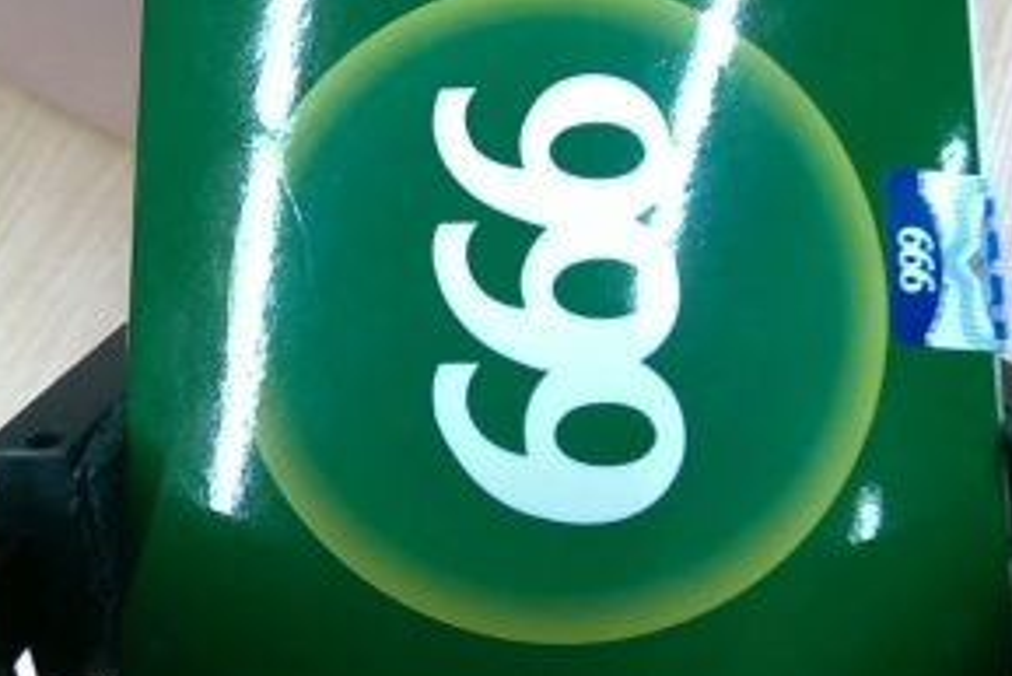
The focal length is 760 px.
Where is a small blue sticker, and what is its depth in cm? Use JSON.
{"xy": [943, 246], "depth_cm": 7.4}
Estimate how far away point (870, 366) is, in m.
0.073
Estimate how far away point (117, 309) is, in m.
0.215
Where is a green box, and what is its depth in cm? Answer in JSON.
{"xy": [569, 516], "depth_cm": 7.2}
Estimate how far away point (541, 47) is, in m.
0.076
